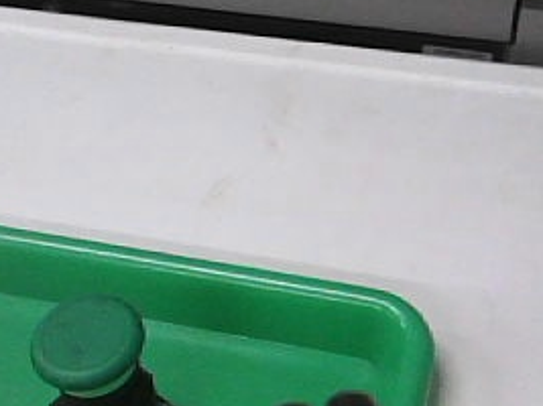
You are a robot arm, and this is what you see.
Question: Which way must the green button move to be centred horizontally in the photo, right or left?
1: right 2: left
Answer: 1

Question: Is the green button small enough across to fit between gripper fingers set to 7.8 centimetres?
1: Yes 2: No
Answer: 1

